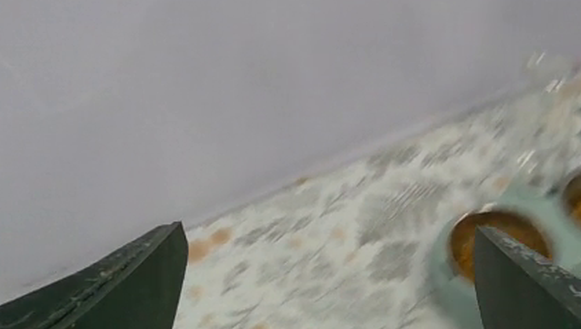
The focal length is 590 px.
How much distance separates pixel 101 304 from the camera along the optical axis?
98 millimetres

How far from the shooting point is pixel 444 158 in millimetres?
826

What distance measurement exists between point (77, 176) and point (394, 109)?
438mm

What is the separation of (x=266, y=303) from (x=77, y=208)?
0.880 feet

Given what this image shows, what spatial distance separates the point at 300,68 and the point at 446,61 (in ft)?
0.75

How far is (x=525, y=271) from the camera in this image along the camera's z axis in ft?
0.35

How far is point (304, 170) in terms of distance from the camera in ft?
2.83

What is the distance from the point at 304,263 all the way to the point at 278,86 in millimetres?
228

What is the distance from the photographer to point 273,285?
0.73m

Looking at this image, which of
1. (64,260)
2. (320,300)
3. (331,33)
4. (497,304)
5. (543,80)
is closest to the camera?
(497,304)

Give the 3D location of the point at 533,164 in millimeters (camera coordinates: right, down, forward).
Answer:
(331, 0, 781)

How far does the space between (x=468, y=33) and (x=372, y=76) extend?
0.16 m

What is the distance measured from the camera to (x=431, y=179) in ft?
2.63

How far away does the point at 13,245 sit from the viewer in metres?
0.76

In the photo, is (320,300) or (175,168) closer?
(320,300)

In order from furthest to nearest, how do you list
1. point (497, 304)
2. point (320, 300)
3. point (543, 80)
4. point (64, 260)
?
point (543, 80), point (64, 260), point (320, 300), point (497, 304)

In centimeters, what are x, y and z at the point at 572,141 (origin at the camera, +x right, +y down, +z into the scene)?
(39.4, -3.3, 79.7)

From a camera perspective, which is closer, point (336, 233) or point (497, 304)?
point (497, 304)

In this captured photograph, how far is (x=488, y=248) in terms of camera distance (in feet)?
0.44

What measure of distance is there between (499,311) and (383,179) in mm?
702

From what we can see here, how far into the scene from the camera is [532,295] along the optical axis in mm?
102

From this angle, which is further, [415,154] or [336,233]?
[415,154]

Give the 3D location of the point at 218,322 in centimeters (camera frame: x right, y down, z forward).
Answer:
(-8.3, 18.6, 70.4)
